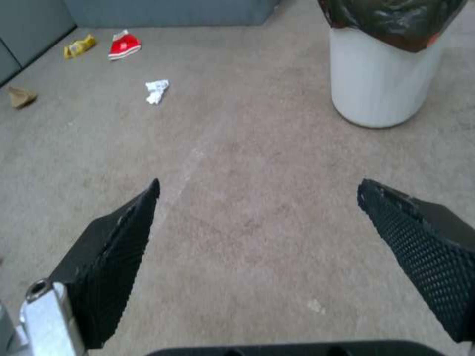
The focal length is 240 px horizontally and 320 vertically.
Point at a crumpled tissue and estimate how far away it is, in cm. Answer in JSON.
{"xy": [157, 90], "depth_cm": 90.8}
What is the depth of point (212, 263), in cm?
47.5
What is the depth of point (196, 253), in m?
0.497
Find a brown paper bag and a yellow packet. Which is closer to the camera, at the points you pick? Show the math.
Brown paper bag: pixel (20, 96), depth ≈ 118.0 cm
Yellow packet: pixel (79, 46), depth ≈ 139.2 cm
Depths: 118.0 < 139.2
Answer: brown paper bag
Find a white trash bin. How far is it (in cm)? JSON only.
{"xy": [378, 82], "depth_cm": 46.8}
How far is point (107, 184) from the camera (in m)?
0.695
